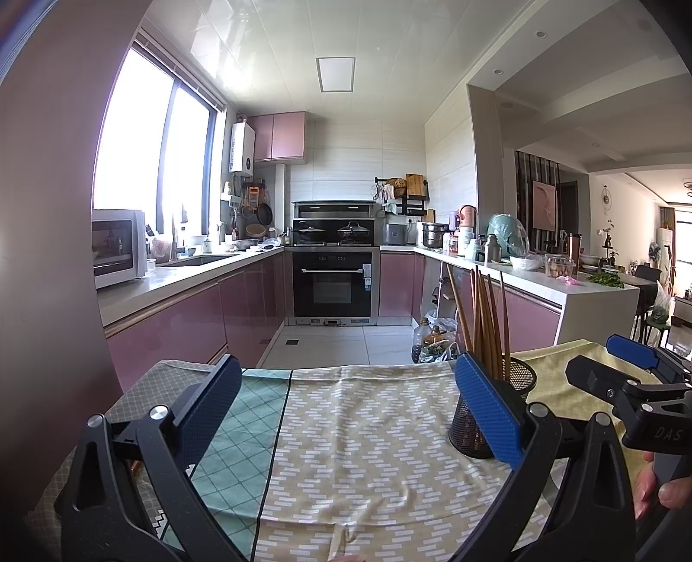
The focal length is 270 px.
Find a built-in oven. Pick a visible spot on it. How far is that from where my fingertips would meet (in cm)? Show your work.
Where the fingertips would meet: at (347, 349), depth ≈ 13.1 cm
Built-in oven: at (335, 283), depth ≈ 256.3 cm
Forward = object depth - fingertip depth = 256.3 - 13.1 = 243.2 cm
Right of the fingertips ≈ -11.8 cm
Down from the fingertips ≈ 0.3 cm
Distance = sqrt(forward^2 + right^2 + down^2) = sqrt(243.2^2 + (-11.8)^2 + 0.3^2) = 243.5 cm
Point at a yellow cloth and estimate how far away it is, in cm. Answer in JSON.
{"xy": [553, 391], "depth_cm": 31.1}
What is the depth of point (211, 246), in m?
1.927
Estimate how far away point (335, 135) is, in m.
2.787
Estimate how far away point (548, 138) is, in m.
2.450
